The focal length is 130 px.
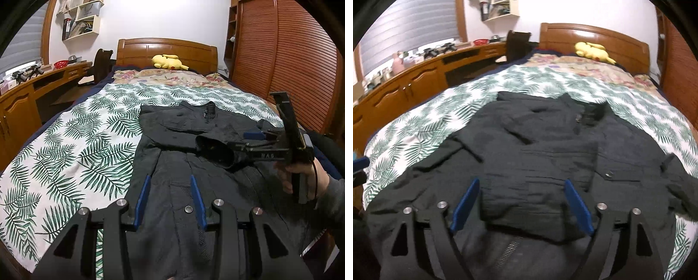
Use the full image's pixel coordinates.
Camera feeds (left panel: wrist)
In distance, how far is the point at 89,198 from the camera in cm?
19.0

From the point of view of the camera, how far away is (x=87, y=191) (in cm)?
20.3

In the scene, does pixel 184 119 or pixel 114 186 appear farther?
pixel 184 119

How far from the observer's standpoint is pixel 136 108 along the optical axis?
0.509 m

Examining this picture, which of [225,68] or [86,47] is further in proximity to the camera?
[225,68]

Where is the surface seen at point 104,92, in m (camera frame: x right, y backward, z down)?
(-0.430, -0.732, -0.330)

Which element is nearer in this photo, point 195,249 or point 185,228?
point 195,249

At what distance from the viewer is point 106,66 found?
1.139 meters

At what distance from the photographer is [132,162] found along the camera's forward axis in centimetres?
29.4

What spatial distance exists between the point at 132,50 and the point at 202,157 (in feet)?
5.934

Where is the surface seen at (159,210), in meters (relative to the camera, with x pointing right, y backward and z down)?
(-0.018, -0.180, 0.101)

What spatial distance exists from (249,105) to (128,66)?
143.3cm

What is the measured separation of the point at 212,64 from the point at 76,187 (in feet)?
6.877

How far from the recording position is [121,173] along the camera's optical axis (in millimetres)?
264

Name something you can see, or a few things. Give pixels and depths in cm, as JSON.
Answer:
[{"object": "cuff", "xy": [216, 153], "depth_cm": 30.0}, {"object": "bed", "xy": [71, 151], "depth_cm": 29.6}]

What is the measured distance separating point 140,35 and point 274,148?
2034 mm

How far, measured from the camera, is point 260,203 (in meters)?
0.194

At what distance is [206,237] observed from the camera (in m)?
0.146
